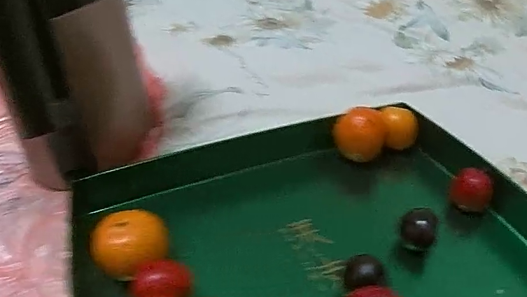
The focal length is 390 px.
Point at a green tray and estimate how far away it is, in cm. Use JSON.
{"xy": [266, 214], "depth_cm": 27.5}
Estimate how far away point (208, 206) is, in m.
0.286
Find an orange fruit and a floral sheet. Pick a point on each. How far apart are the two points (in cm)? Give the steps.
Orange fruit: pixel (128, 239), depth ≈ 21.7 cm
Floral sheet: pixel (428, 4), depth ≈ 53.6 cm
Offset in the image plane ≈ 50.3 cm
Depth offset = 53.6 − 21.7 = 31.9 cm
Straight-line distance = √(offset in the image plane² + depth offset²) = √(50.3² + 31.9²) = 59.6 cm
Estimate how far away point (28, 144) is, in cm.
31.0
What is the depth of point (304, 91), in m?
0.397
